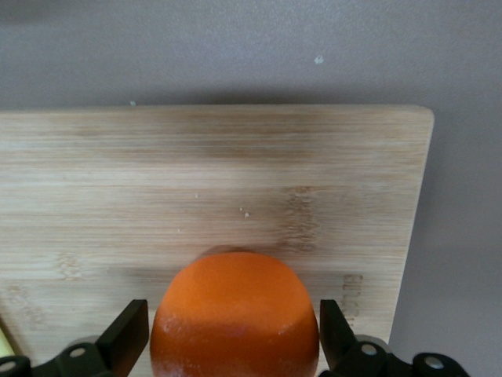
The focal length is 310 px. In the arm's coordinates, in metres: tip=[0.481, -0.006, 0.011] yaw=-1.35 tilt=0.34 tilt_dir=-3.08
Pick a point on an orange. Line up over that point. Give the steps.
Orange: pixel (234, 316)
Going straight down, the gripper lands at: (235, 301)
Error right in the image ≈ 0.005 m
Error up in the image ≈ 0.033 m (as if seen from straight overhead; perspective puts the point's pixel below the landing spot)
Image right, in the arm's axes = (cos(yaw), sin(yaw)) = (cos(-1.35), sin(-1.35)) = (0.219, -0.976)
Image up, in the arm's axes = (-sin(yaw), cos(yaw)) = (0.976, 0.219)
Move = error right * image right + error up * image up = 0.005 * (0.219, -0.976) + 0.033 * (0.976, 0.219) = (0.033, 0.002) m
New position = tip + move = (0.481, -0.006) + (0.033, 0.002) = (0.514, -0.004) m
Distance to move = sqrt(0.033^2 + 0.002^2) = 0.033 m
Lined up to begin with (within 0.02 m)? 0.033 >= 0.02, so no
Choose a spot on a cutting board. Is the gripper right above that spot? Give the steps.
Cutting board: pixel (118, 195)
Going straight down, the gripper lands at: (235, 301)
Error right in the image ≈ -0.054 m
Error up in the image ≈ 0.063 m
Image right, in the arm's axes = (cos(yaw), sin(yaw)) = (cos(-1.35), sin(-1.35)) = (0.219, -0.976)
Image up, in the arm's axes = (-sin(yaw), cos(yaw)) = (0.976, 0.219)
Move = error right * image right + error up * image up = -0.054 * (0.219, -0.976) + 0.063 * (0.976, 0.219) = (0.050, 0.067) m
New position = tip + move = (0.481, -0.006) + (0.050, 0.067) = (0.531, 0.061) m
Distance to move = sqrt(0.050^2 + 0.067^2) = 0.084 m
Lined up (within 0.02 m)? 0.084 >= 0.02, so no
